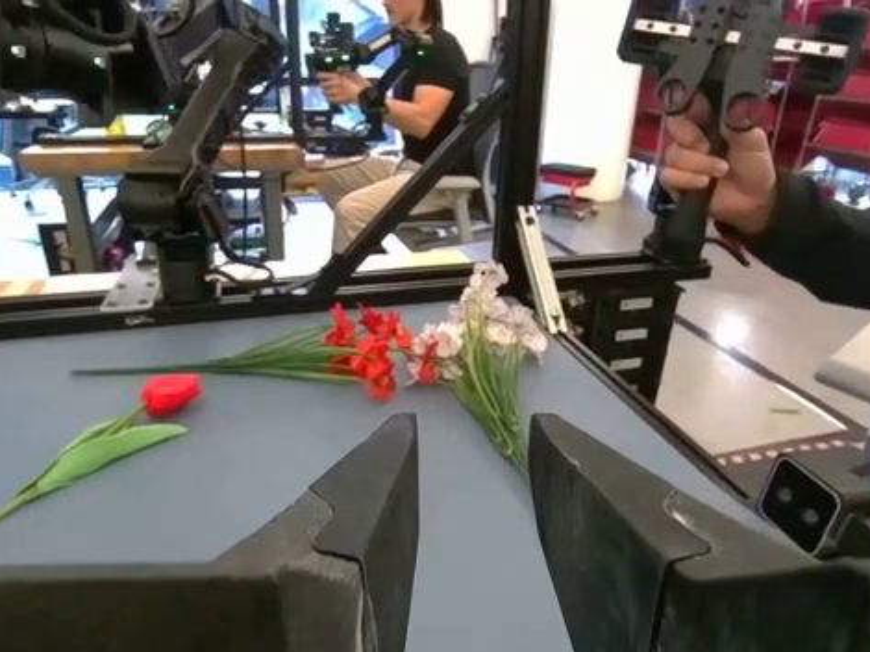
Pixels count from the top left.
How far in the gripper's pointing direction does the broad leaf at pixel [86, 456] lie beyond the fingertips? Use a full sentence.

The approach-axis offset between the TCP and the broad leaf at pixel [86, 456] is 9.9 in.

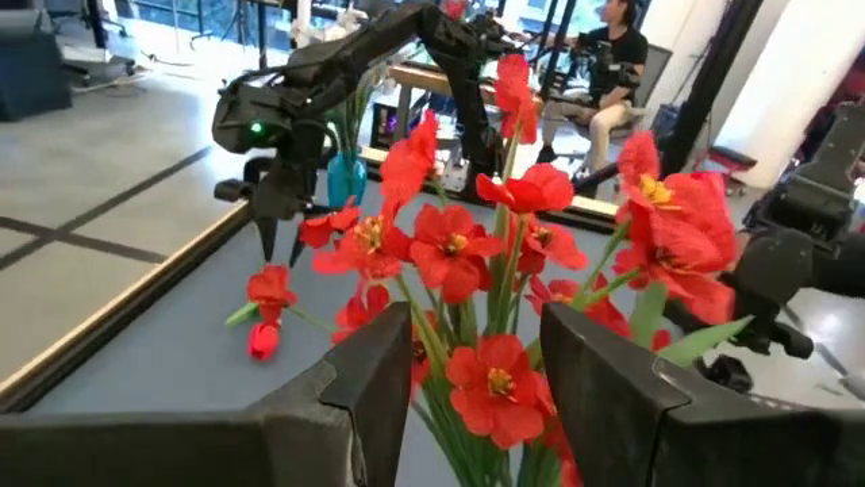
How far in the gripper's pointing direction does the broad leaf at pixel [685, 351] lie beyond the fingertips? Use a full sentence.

The approach-axis offset between the TCP and the broad leaf at pixel [685, 351] is 3.1 in.

